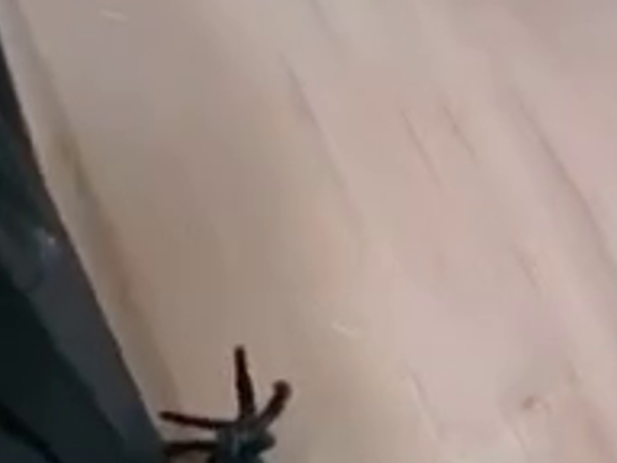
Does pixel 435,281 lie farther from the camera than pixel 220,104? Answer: nope
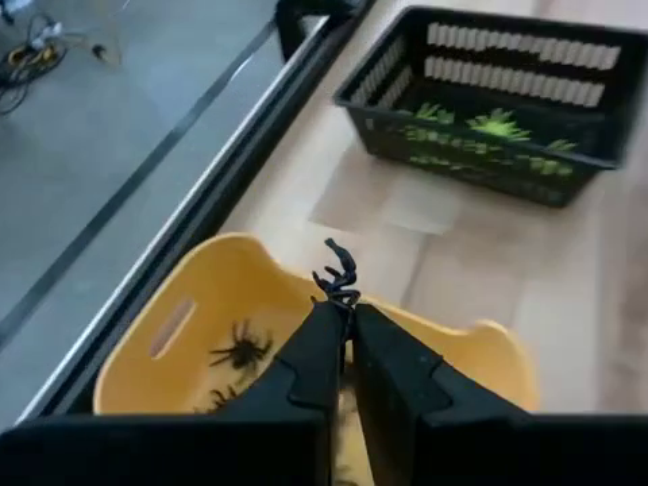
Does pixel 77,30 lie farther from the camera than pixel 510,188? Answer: yep
